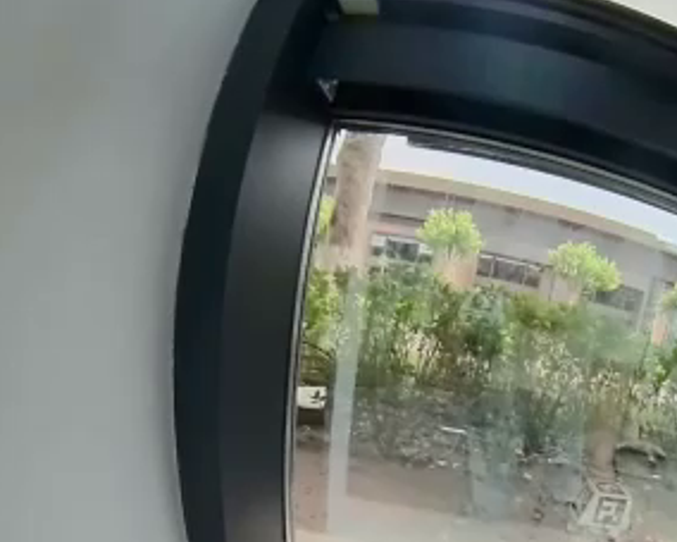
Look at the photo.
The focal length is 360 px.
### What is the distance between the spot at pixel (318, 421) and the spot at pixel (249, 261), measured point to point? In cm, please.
19.9 cm

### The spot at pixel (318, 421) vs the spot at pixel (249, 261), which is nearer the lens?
The spot at pixel (249, 261)

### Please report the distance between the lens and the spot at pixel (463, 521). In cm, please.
33.0 cm

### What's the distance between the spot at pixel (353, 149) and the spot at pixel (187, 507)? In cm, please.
37.6 cm

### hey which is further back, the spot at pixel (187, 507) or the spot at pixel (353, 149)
The spot at pixel (353, 149)

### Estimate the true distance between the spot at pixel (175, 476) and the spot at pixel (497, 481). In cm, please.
32.3 cm

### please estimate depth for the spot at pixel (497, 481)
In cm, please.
32.3 cm

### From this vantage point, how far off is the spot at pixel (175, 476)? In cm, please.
28.5 cm

